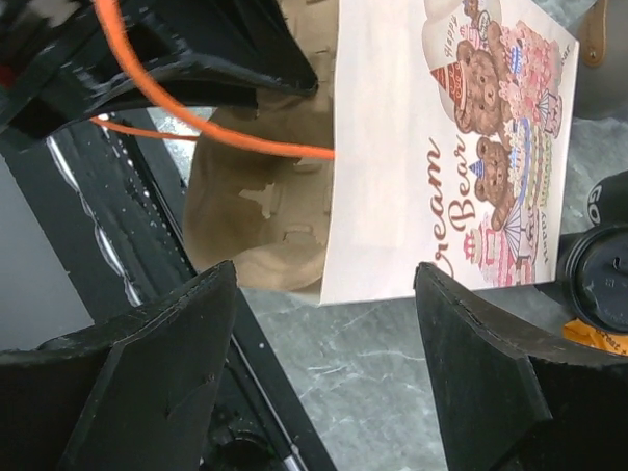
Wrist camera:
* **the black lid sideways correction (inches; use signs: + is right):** +8.7
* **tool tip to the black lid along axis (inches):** 3.3
